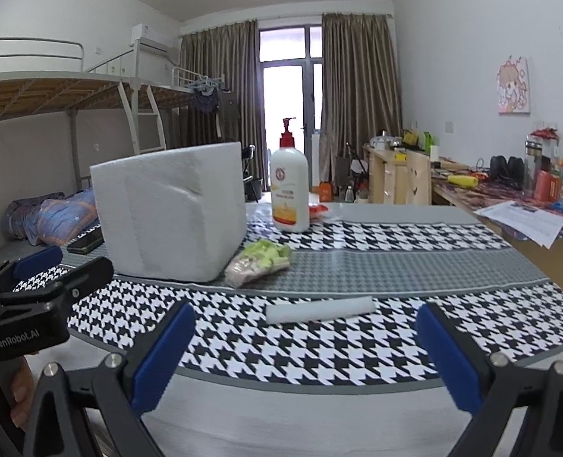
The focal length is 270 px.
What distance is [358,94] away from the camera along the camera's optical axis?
322.6 cm

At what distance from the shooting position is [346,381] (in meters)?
0.173

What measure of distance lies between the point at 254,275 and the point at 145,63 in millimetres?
3968

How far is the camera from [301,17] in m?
3.047

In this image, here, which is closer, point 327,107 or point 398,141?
point 398,141

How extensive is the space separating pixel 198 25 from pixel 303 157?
452.7 centimetres

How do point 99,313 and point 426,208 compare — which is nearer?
point 99,313

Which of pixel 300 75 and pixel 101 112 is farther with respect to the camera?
pixel 300 75

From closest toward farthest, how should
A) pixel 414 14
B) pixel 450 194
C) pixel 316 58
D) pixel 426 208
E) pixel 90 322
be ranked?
pixel 90 322, pixel 426 208, pixel 450 194, pixel 414 14, pixel 316 58

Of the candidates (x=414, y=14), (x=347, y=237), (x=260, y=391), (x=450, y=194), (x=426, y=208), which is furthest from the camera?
(x=414, y=14)

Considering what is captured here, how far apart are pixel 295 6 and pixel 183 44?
6.265 feet

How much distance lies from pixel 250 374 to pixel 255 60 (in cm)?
411.5

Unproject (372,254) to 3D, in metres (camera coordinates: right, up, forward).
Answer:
(0.132, -0.038, 0.369)

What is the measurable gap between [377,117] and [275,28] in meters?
2.119

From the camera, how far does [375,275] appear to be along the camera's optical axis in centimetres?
31.6

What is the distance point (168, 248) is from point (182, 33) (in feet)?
15.604

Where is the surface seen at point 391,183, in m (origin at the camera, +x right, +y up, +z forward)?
(0.771, 0.317, 1.737)

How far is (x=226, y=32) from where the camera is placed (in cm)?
322.4

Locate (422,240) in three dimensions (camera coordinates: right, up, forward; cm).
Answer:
(23.4, -2.0, 39.9)

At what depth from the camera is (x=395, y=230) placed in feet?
1.456

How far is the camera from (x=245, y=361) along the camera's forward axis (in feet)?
0.659

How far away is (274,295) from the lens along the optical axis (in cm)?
29.3

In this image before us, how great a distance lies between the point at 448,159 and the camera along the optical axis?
1.788 metres
